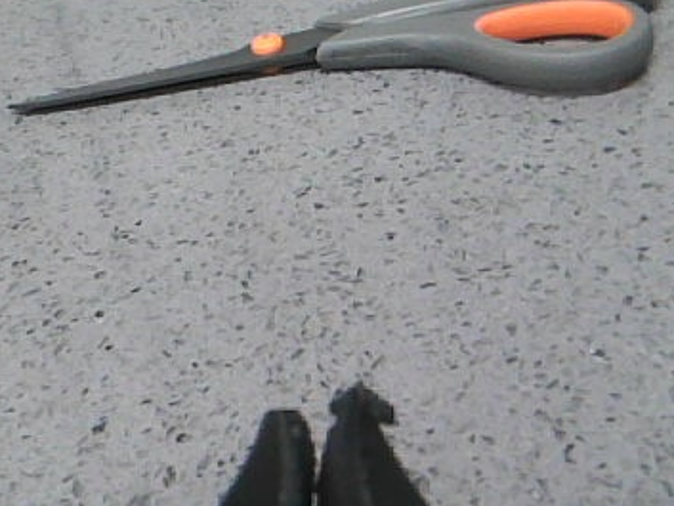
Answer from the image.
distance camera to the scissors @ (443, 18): 279 mm
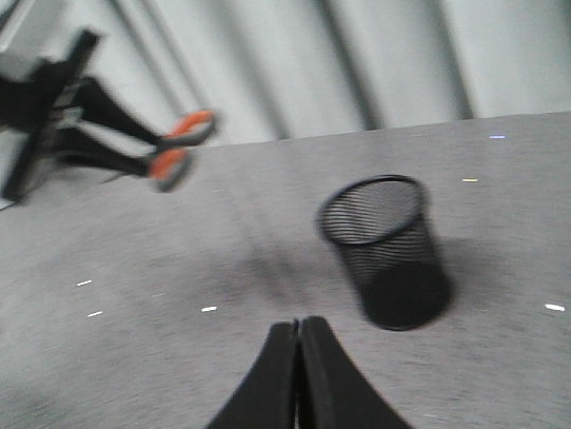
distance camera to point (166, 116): 912 mm
